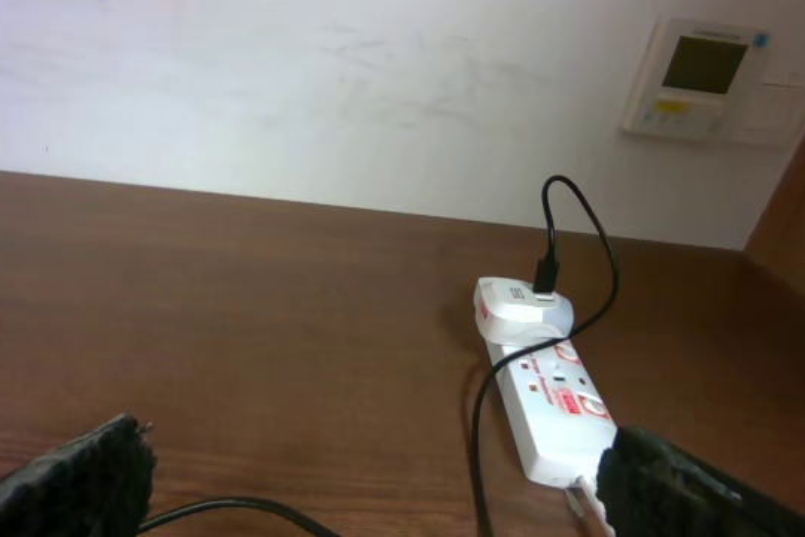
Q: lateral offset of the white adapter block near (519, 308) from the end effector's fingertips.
right: 10.1 cm
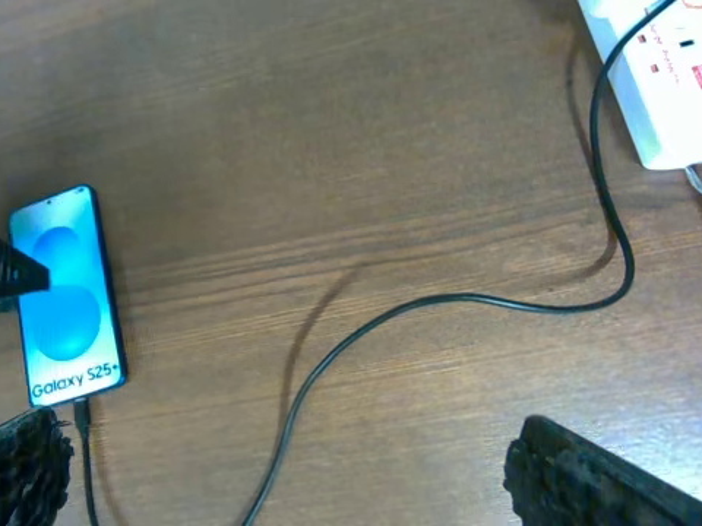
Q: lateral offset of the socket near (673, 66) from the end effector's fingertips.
right: 23.7 cm
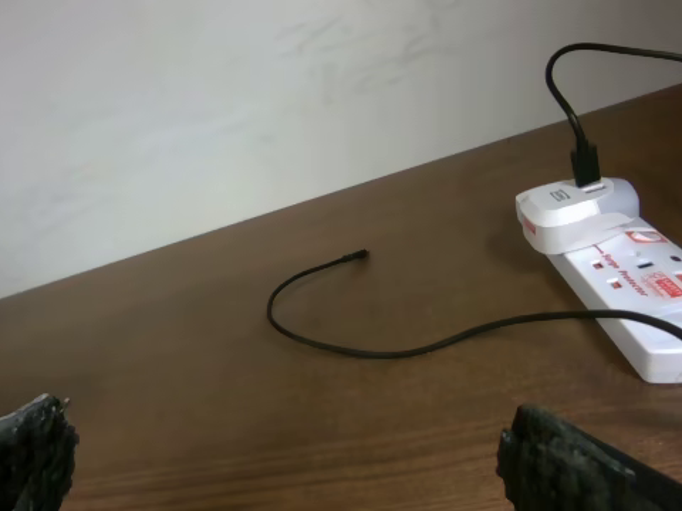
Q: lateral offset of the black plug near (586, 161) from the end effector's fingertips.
right: 20.1 cm
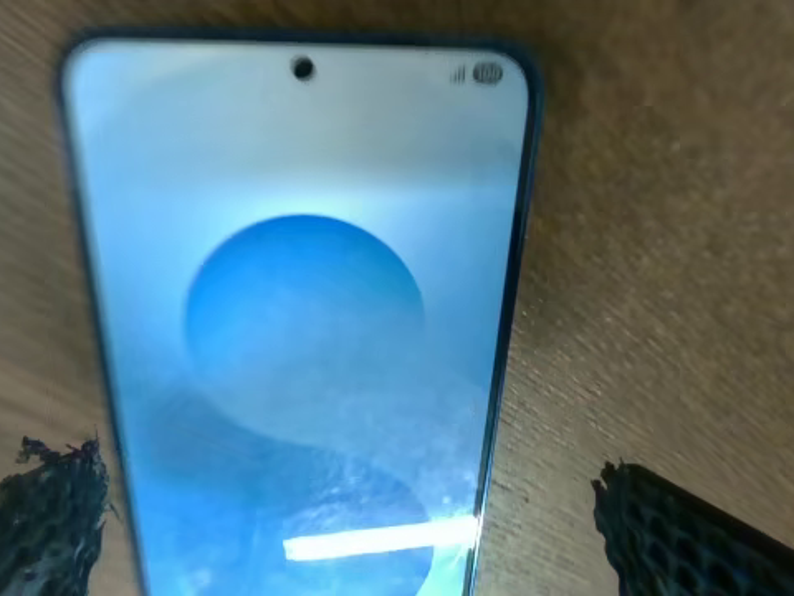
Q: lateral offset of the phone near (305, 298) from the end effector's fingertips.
left: 1.0 cm
